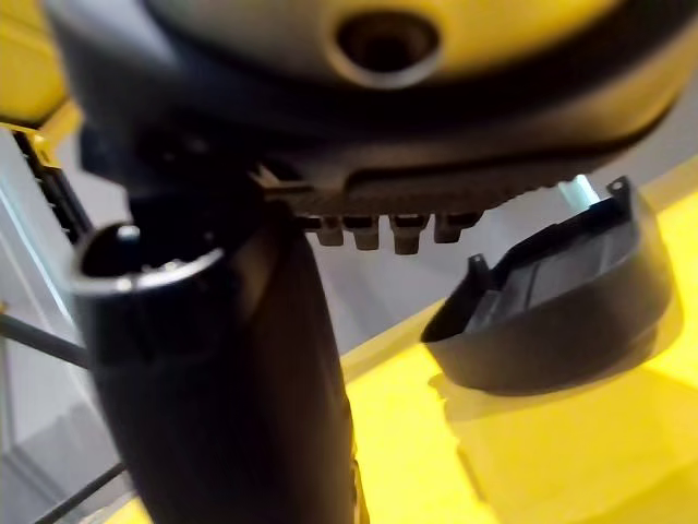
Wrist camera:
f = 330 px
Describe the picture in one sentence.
A blurry close-up shows large dark mechanical parts in the foreground, with a curved black plastic piece resting on a bright yellow surface behind them.
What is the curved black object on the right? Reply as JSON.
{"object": "curved black plastic shell"}
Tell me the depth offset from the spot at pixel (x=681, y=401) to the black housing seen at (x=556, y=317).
Approx. 4.8 cm
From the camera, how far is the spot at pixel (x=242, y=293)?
Approx. 5.5 cm
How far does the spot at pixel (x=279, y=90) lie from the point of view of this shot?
Approx. 4.9 cm
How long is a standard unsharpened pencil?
A standard unsharpened pencil is about 19 cm long.
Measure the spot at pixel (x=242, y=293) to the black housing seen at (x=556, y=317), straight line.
Approx. 14.3 cm
